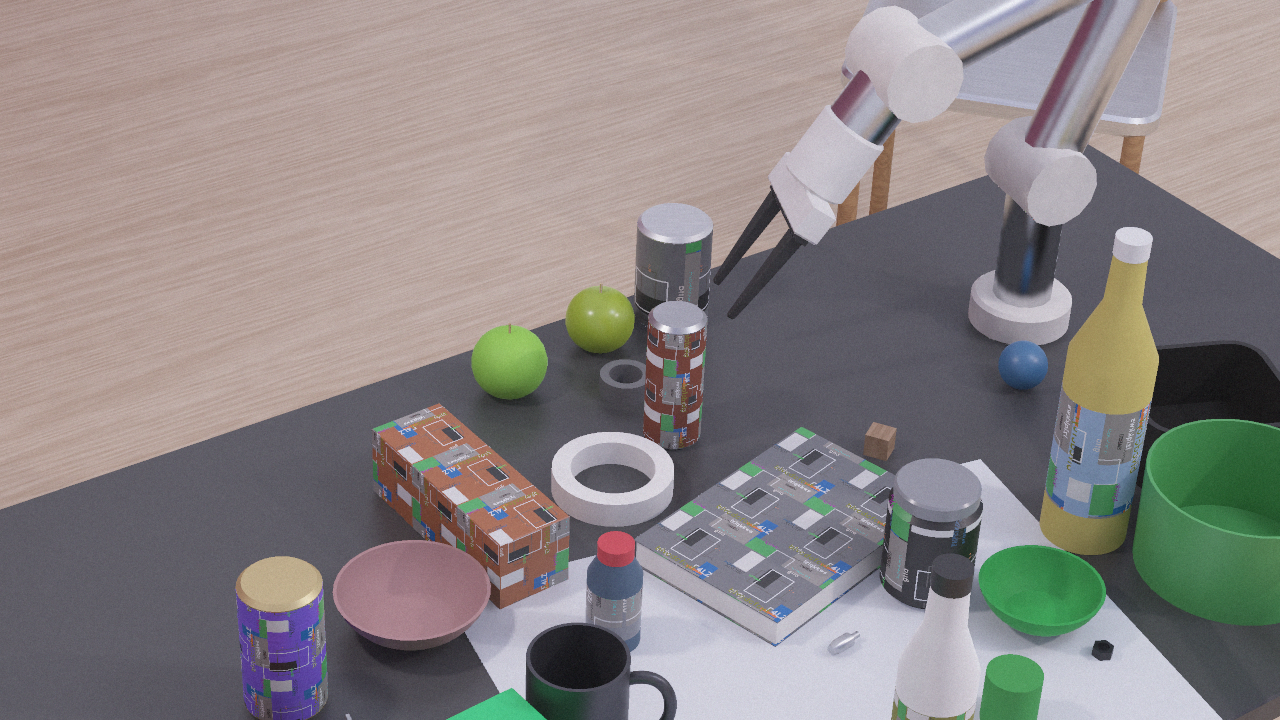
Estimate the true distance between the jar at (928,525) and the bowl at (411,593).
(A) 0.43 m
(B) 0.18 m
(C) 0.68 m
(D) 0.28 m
A
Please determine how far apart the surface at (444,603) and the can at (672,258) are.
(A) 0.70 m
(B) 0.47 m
B
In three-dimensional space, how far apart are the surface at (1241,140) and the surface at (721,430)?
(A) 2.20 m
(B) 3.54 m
A
